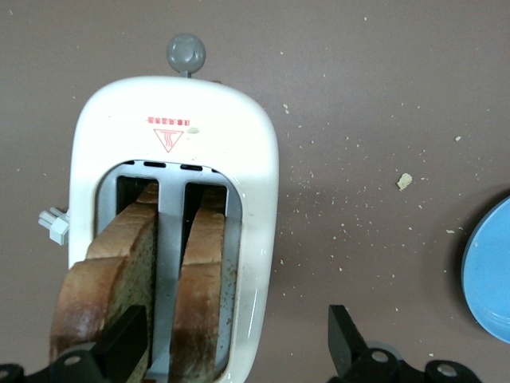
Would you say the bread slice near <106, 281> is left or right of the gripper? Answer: The bread slice near <106, 281> lies to the gripper's left.
